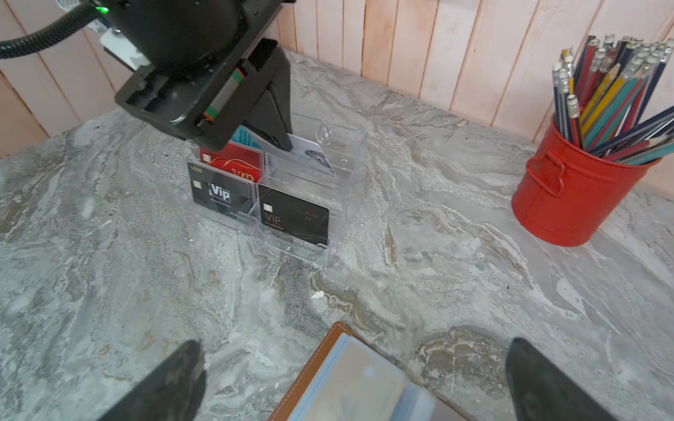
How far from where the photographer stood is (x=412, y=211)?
1.263ft

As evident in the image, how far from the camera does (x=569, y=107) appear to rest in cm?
25.2

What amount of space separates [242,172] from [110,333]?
0.182m

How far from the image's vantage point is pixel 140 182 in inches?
16.79

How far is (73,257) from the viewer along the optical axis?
357mm

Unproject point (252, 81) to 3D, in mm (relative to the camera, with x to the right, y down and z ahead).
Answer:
(-47, -67, 170)

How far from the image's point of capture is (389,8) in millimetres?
520

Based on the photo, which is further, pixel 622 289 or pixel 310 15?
pixel 310 15

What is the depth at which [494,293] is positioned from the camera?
31.7 centimetres

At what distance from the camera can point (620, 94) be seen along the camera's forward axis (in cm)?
24.8

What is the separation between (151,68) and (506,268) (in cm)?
35.2

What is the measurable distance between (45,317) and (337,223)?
0.285 metres

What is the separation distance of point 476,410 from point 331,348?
0.125 m

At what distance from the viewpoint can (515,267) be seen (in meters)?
0.333

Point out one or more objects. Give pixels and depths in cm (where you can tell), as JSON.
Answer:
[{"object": "silver card", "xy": [312, 157], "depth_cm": 25.5}, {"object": "clear rack", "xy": [347, 175]}]

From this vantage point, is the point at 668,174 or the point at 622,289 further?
the point at 668,174

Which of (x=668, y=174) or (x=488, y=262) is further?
(x=668, y=174)

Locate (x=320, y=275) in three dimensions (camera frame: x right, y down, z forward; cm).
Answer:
(-1.7, 6.2, 33.5)
